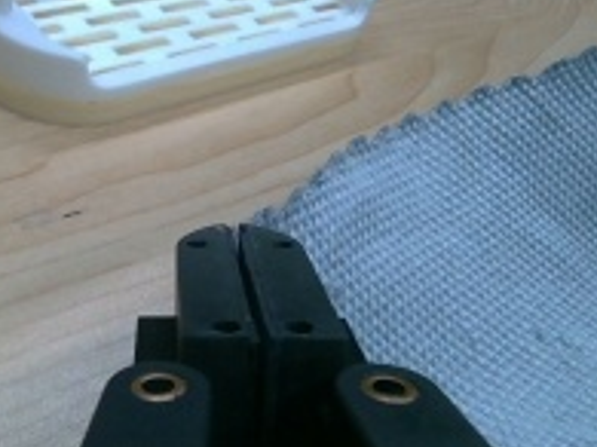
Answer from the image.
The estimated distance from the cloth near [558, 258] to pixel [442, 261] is 4.5 centimeters.
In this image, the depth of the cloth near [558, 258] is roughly 21.2 centimeters.
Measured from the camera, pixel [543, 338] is 19.3 centimeters away.
